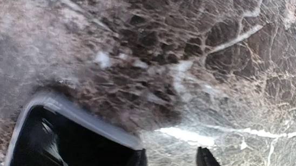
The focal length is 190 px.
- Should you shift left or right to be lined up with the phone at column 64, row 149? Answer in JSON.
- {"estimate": "left"}
